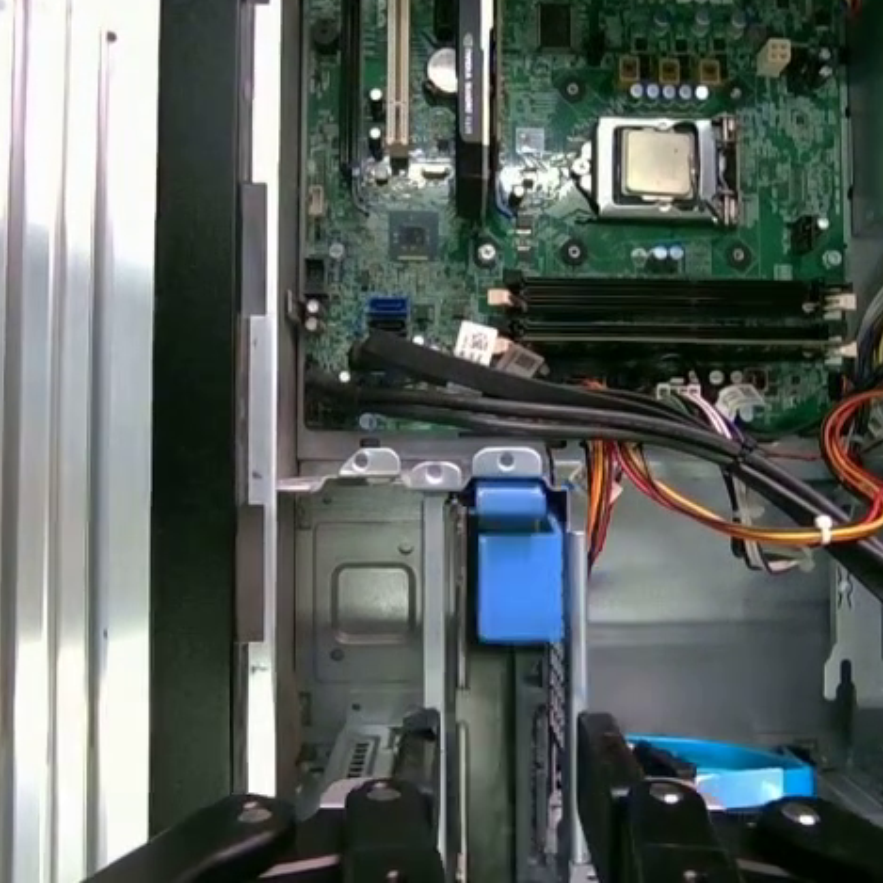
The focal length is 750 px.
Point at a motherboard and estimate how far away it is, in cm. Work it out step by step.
Position in the image: (573, 177)
Endpoints: (304, 205), (844, 205)
Size in pixels = 844 - 304 = 540 px
Real size ≈ 24.7 cm
Depth = focal length × real size / size in pixels = 750 × 24.7 / 540 = 34.3 cm
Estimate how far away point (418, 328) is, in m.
0.331
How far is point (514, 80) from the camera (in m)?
0.337
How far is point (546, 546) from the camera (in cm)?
18.7
